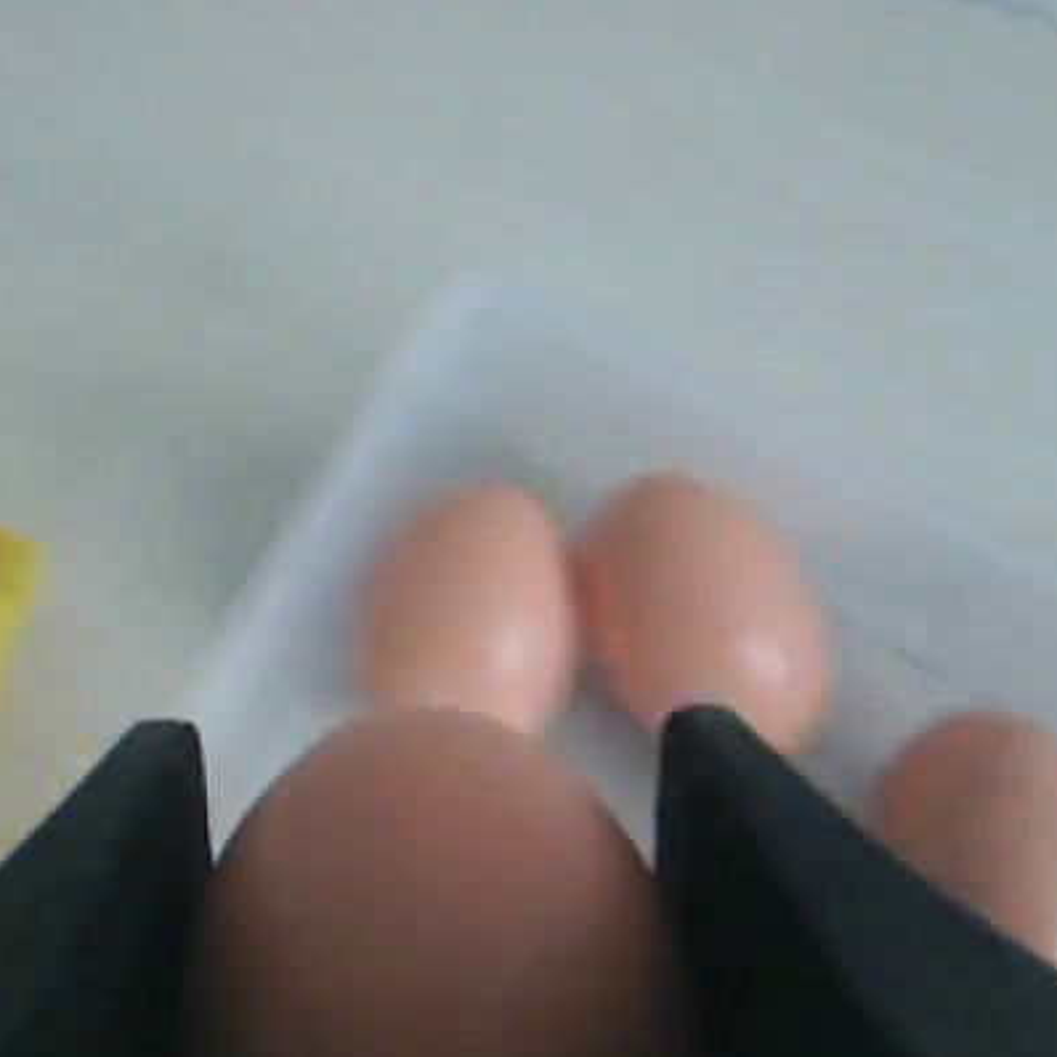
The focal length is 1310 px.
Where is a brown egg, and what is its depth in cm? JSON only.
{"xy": [436, 952], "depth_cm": 8.8}
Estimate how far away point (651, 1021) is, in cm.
9.0
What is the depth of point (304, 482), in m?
0.304
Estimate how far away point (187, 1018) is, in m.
0.100
